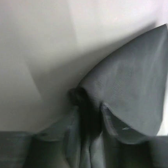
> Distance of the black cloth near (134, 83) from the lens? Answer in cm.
18.8
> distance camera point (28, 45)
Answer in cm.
10.1
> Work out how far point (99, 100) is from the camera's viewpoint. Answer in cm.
13.7
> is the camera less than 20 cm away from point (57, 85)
yes
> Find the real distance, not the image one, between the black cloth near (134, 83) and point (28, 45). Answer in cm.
13.5
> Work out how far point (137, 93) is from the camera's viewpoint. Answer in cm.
20.2
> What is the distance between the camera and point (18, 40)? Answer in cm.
9.6
